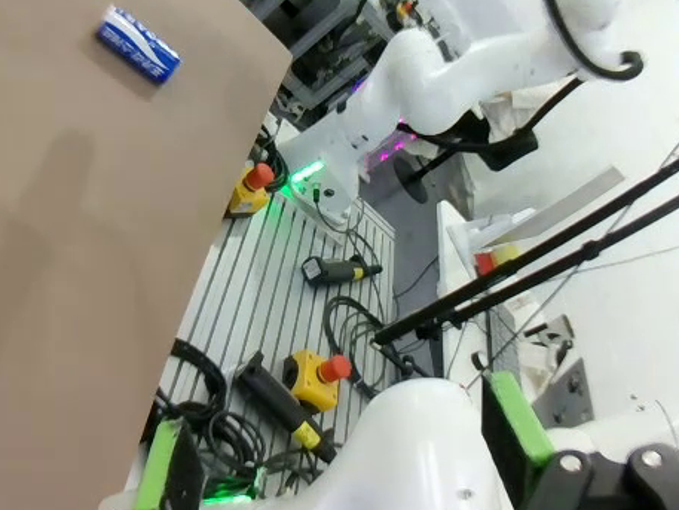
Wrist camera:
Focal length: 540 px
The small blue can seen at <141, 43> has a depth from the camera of 71 cm.
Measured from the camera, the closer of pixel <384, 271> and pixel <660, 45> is pixel <384, 271>.
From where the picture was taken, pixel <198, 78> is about 90 cm away.
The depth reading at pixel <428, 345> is 104 cm.
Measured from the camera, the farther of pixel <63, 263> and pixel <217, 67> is pixel <217, 67>.
